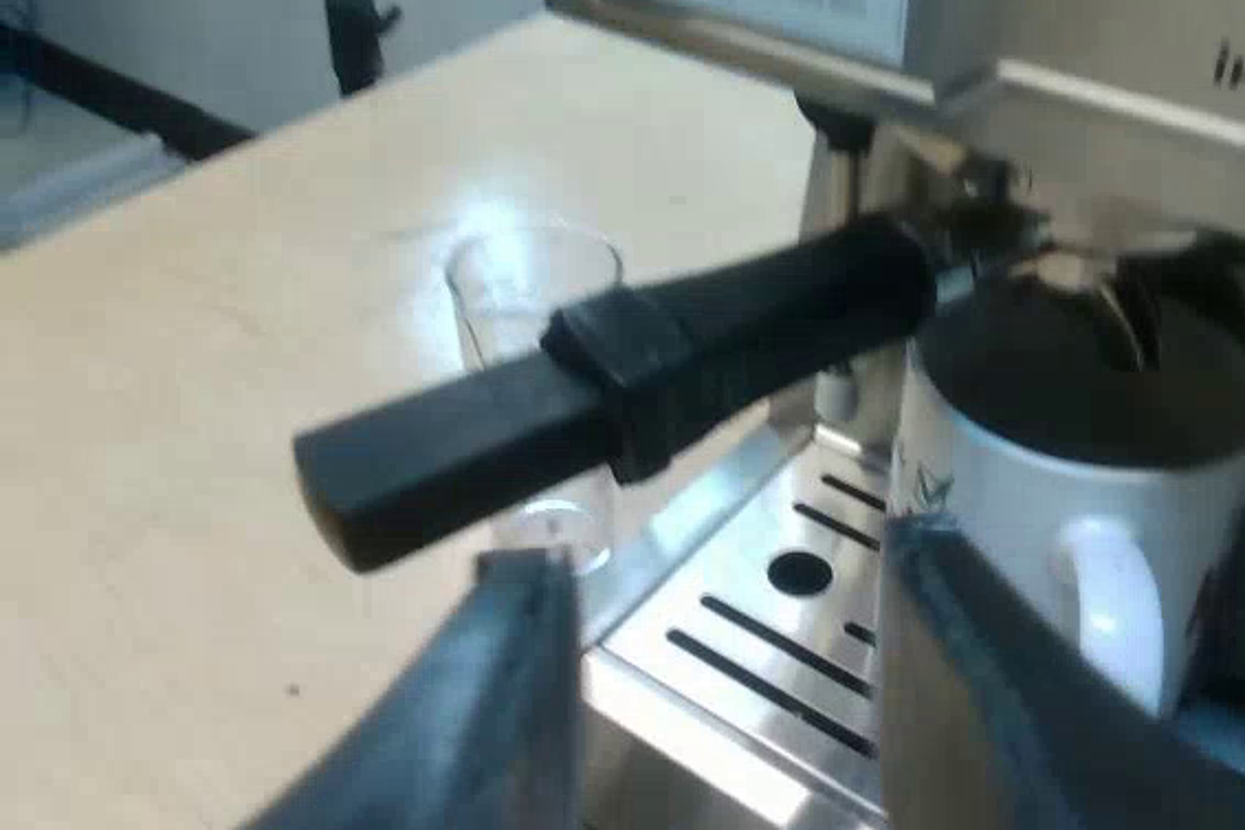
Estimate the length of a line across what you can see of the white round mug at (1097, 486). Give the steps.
Actual size ≈ 7.6 cm
Endpoints: (902, 420), (1233, 532)
Size in pixels = √((1233 − 902)² + (532 − 420)²) = 349 px
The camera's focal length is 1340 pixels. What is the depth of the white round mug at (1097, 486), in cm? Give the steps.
Distance from the camera = focal length × actual size / size in pixels = 1340 × 7.6 / 349 = 29.2 cm
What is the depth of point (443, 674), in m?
0.106
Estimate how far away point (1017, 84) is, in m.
0.216
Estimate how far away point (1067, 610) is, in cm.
29.5
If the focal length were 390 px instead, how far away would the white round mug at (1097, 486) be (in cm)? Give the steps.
Distance from the camera = focal length × actual size / size in pixels = 390 × 7.6 / 349 = 8.5 cm
